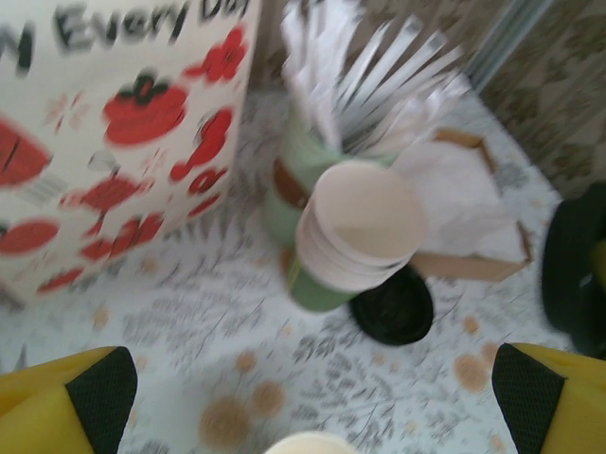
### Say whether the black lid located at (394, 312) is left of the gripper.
no

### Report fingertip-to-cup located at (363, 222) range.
185 millimeters

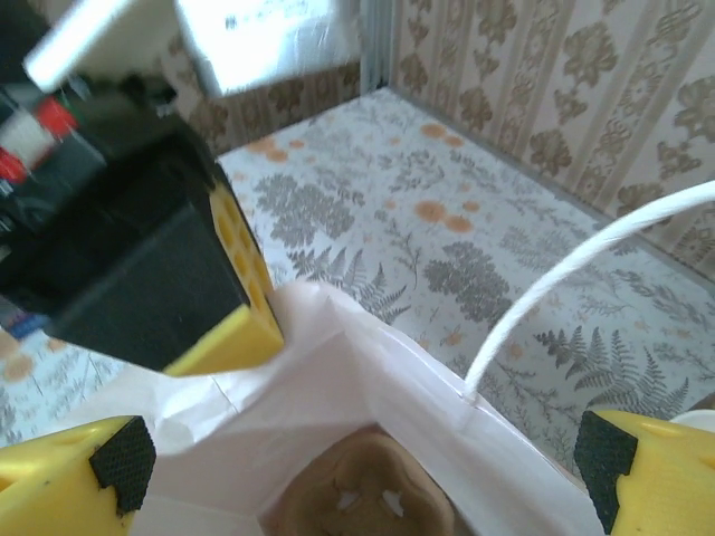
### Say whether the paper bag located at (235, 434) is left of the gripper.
yes

